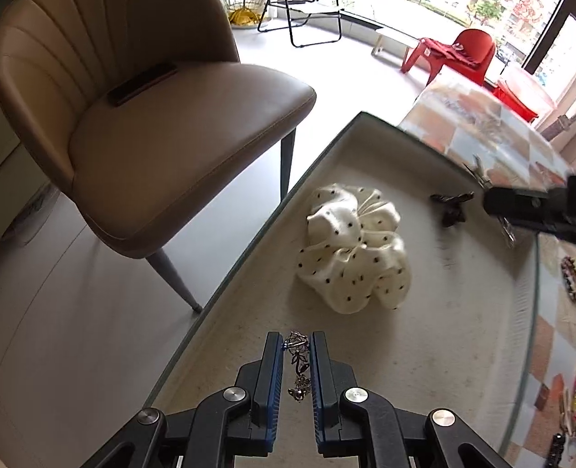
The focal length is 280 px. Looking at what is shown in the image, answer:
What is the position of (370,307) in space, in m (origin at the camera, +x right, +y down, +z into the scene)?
(0.054, 0.048, 0.175)

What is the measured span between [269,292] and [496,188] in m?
0.154

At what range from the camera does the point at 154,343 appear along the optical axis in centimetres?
66.2

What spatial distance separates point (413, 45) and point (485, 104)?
5.099 feet

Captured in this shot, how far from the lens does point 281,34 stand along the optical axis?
5.486 feet

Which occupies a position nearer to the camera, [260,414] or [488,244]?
[260,414]

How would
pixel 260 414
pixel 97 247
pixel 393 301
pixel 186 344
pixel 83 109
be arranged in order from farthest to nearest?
pixel 97 247, pixel 83 109, pixel 393 301, pixel 186 344, pixel 260 414

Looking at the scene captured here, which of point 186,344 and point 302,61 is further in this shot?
point 302,61

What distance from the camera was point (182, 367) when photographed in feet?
0.419

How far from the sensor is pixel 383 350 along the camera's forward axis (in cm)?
16.2

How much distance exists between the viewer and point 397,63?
1611 millimetres

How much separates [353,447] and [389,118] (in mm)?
1420

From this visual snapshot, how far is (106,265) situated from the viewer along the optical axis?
2.472 feet

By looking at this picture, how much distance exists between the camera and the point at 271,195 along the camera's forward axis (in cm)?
91.5

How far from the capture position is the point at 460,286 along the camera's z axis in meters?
0.190

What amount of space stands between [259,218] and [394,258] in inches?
28.57

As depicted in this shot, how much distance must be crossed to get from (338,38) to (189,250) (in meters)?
1.890

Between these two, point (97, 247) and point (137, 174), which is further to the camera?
point (97, 247)

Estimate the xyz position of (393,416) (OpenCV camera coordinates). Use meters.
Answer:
(0.028, 0.048, 0.059)

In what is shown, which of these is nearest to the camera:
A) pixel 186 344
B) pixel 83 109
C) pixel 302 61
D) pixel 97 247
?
pixel 186 344

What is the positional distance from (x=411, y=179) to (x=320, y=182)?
0.093m

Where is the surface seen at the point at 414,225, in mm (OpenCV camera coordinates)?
(103, -9, 212)

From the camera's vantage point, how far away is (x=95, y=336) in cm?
64.6
